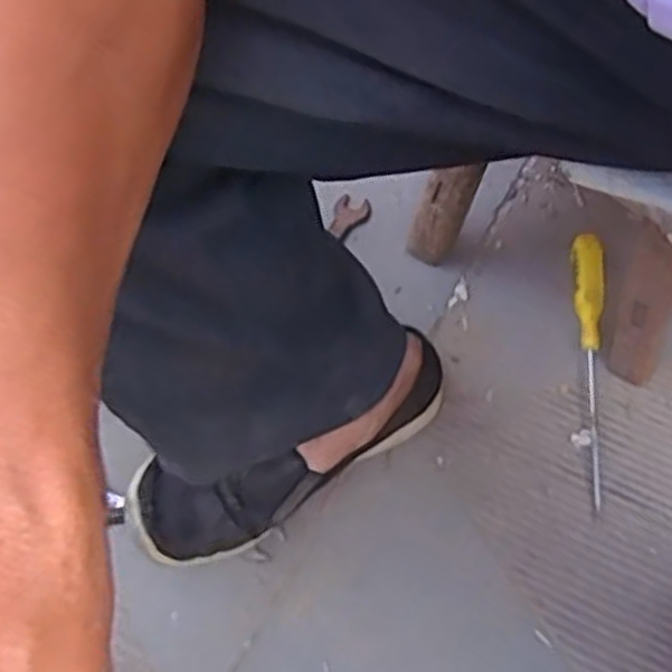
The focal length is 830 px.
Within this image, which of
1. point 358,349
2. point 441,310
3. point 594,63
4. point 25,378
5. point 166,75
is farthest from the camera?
point 441,310

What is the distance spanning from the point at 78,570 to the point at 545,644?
20.16 inches

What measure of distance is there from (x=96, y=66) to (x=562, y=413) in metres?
0.539

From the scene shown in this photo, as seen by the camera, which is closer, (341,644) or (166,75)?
(166,75)

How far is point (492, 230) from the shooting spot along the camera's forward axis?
764 mm

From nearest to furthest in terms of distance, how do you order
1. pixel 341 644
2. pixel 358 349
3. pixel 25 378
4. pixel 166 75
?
pixel 25 378 → pixel 166 75 → pixel 358 349 → pixel 341 644

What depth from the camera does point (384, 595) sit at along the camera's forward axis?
2.149 ft

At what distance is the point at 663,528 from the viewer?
2.073 ft

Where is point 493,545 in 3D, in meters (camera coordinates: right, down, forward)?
(0.128, 0.165, 0.654)

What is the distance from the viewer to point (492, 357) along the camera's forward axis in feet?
2.353

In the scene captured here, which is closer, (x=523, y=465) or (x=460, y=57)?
(x=460, y=57)

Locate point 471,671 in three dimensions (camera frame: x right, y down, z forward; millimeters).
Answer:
(103, 247, 617)

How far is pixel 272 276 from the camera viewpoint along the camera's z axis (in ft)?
1.495

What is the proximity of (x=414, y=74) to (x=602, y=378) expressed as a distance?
1.387 feet

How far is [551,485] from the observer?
2.175ft

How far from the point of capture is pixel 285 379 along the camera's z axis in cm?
53.0

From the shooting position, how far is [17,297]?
0.198 metres

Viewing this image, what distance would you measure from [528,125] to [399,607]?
1.371 feet

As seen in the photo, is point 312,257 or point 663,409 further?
point 663,409

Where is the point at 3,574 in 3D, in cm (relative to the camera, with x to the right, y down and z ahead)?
(-6.2, 4.6, 18.2)

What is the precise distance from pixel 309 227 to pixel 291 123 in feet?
0.398

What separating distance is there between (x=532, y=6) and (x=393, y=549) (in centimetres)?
45.6

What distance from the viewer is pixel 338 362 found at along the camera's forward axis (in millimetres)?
540
